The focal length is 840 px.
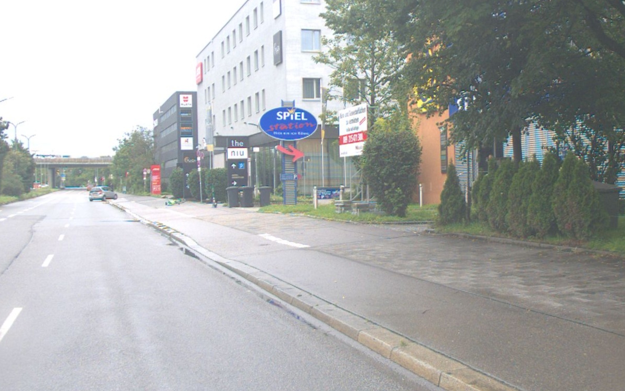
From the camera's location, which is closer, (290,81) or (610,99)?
(610,99)

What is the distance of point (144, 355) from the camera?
25.9 feet

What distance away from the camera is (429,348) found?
7.17 m

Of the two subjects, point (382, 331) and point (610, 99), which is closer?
point (382, 331)

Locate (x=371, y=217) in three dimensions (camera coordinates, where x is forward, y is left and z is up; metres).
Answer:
(24.59, -1.71, -0.60)

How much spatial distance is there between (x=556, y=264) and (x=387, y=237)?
708 cm

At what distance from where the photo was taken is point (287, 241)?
20553 mm

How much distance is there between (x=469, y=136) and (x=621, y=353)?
12527 mm

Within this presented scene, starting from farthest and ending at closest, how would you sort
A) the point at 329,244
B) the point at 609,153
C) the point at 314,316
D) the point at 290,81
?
the point at 290,81, the point at 609,153, the point at 329,244, the point at 314,316

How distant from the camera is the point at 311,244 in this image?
746 inches

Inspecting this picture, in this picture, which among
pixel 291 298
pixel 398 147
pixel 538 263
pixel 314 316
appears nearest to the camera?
pixel 314 316

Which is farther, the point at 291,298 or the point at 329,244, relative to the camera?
the point at 329,244

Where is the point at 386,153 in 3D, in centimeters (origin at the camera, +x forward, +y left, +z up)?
(2457, -218, 118)

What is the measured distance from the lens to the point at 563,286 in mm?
10122

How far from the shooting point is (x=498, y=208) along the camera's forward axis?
629 inches

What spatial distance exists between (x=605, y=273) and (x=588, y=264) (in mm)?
1049

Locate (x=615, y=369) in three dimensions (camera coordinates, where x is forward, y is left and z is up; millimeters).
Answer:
(6108, -2239, -1226)

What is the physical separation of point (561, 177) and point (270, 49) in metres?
48.6

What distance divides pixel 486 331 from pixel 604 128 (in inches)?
489

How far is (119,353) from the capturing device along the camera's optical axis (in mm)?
8110

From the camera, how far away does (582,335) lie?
24.2 ft

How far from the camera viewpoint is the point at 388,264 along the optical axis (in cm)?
1391

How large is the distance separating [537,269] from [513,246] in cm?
305
